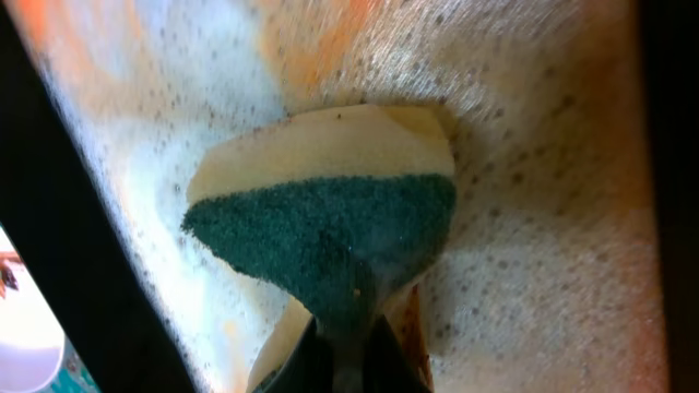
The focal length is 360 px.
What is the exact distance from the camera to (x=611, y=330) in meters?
0.095

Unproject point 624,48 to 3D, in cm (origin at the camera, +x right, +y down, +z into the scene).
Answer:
(5.9, -3.1, 7.4)

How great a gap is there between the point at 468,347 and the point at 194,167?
108 mm

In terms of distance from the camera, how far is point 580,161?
3.29 inches

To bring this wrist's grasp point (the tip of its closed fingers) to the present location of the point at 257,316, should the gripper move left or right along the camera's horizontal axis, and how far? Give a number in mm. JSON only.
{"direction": "left", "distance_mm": 35}

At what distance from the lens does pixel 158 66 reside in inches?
4.42

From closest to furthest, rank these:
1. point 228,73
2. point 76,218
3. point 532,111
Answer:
1. point 532,111
2. point 228,73
3. point 76,218

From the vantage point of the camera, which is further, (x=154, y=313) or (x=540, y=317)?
(x=154, y=313)

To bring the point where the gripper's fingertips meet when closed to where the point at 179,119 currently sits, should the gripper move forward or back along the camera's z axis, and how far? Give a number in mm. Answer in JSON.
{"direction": "forward", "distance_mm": 22}

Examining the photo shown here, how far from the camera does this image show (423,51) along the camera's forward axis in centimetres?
8.7

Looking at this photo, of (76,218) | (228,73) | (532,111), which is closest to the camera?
(532,111)

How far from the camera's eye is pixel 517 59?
0.081 m

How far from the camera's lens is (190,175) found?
123 millimetres

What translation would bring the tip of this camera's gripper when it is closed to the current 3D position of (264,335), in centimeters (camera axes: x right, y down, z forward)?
(-3.2, 2.1, 4.5)

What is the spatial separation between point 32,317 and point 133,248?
120mm

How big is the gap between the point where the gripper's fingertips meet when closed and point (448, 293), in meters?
0.034

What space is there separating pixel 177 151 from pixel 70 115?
4.8 centimetres

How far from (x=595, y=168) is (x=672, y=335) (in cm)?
4.8

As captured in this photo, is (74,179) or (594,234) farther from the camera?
(74,179)

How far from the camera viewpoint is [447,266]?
10.5cm

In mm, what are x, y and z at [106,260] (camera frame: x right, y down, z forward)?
(-93, 25, 136)

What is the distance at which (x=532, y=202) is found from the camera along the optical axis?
90 millimetres

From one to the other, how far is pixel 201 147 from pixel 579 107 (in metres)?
0.109

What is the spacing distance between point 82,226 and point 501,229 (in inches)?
5.69

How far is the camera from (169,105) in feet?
0.381

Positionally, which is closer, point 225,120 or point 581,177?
point 581,177

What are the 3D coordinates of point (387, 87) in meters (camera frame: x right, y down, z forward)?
(0.011, -0.028, 0.093)
